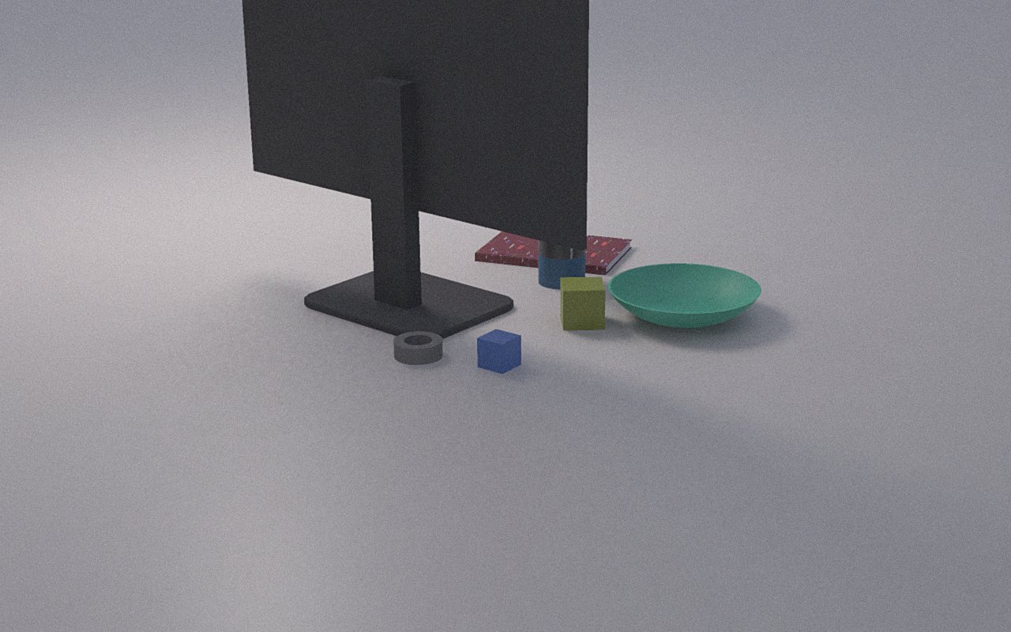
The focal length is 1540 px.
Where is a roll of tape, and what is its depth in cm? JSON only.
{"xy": [418, 347], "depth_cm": 169.1}
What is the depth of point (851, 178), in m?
2.41
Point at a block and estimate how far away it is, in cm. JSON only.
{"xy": [499, 351], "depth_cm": 166.1}
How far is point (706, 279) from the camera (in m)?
1.89
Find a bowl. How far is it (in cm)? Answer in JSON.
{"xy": [684, 294], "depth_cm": 188.4}
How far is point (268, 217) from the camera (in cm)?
223.3
